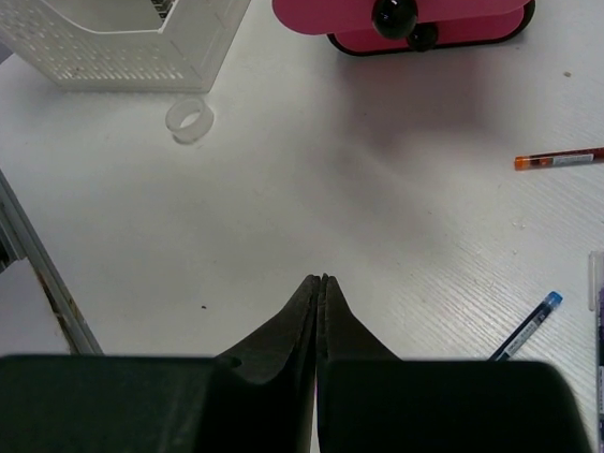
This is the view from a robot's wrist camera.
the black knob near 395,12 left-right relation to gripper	right
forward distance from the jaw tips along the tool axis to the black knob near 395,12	201 mm
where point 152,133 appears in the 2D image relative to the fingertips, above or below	above
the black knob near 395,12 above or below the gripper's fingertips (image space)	above
